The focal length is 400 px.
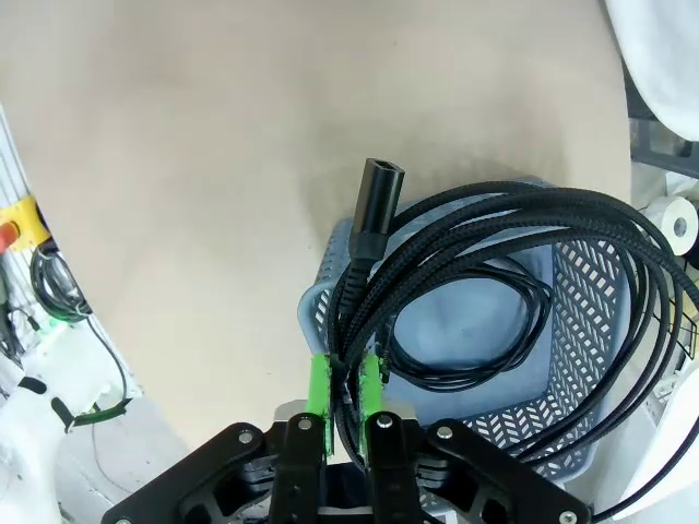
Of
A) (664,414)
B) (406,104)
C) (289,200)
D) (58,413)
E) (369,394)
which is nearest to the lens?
(369,394)

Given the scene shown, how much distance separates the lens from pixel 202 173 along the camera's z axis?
319mm

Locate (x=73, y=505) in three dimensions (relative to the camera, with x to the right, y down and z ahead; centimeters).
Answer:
(-257.0, 220.2, 252.8)

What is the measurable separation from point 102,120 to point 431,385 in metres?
0.42

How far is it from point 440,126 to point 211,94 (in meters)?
0.19

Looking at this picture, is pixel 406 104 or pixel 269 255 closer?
pixel 406 104

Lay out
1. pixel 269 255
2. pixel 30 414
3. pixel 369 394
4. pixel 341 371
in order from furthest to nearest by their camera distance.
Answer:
1. pixel 30 414
2. pixel 269 255
3. pixel 341 371
4. pixel 369 394

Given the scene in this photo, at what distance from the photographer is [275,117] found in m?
0.30

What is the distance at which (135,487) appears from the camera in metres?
2.14

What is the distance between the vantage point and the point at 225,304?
38.2 centimetres

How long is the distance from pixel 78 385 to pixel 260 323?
16.28 inches

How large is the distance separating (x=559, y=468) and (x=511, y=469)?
0.36m

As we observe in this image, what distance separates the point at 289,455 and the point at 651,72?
374mm

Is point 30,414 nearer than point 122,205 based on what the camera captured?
No

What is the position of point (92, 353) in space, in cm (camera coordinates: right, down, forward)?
(-44.4, 14.4, 56.9)

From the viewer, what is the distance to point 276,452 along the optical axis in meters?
0.10

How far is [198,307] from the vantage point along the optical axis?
38.5 centimetres

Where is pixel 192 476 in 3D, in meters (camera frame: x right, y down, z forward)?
(-0.038, 0.050, 0.082)

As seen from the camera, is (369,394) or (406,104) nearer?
(369,394)

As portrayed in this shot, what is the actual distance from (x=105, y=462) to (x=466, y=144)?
2.79m

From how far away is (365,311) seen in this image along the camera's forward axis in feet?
0.44

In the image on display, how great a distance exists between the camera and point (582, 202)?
12.5 centimetres

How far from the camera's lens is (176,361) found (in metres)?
0.42
